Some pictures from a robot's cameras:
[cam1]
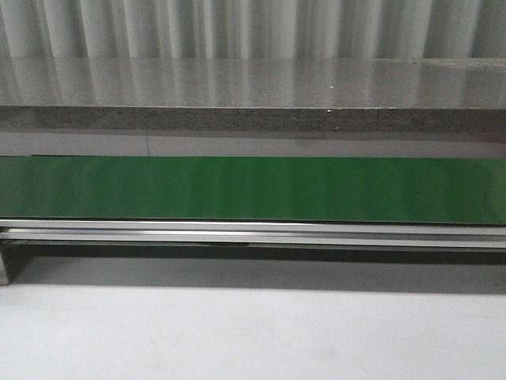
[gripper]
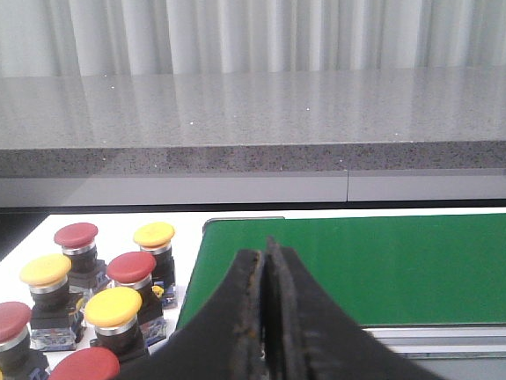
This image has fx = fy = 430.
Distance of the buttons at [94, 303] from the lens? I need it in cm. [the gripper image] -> 30.8
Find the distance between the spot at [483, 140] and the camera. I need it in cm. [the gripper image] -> 52.9
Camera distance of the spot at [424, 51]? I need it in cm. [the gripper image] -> 97.5
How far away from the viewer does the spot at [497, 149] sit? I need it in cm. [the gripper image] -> 53.2
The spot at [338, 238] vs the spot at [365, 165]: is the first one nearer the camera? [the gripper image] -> yes
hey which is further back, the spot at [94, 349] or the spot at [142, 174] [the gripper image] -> spot at [142, 174]
